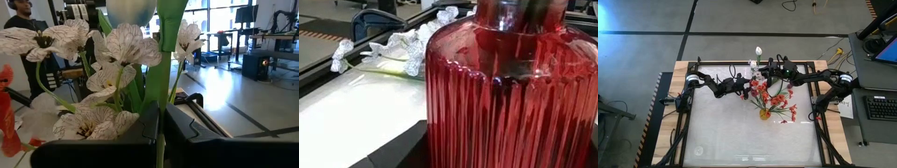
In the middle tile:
I need to line up with the white blossom spray located at [414, 58]. How far sideways? Answer in cm.
6.6 left

Determine if the end effector, advanced 13 cm along its pointing direction, would still be short of the white blossom spray located at [414, 58]. Yes or no?
Yes.

how far should the hand go to the side and up or down to be in front of the red ribbed vase located at [514, 116]
Answer in cm.
0.1 right, 2.4 up

Can you tell how far the red ribbed vase located at [514, 116] is from the camera? Answer in cm. Number only.
7.0

